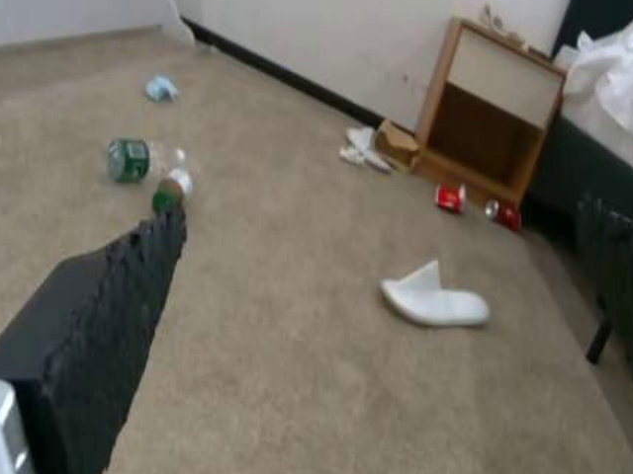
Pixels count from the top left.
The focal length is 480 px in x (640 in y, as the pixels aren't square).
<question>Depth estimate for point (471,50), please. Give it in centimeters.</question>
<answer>Point (471,50) sits about 160.5 cm away.</answer>
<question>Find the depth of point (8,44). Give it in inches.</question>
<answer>46.7 in from the camera.</answer>
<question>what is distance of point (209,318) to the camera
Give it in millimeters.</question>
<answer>The depth is 737 mm.</answer>
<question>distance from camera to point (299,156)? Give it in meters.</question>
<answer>I'd say 1.426 m.</answer>
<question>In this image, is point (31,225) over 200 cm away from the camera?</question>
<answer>nope</answer>
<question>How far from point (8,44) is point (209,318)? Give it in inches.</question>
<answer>Roughly 33.7 in in a straight line.</answer>
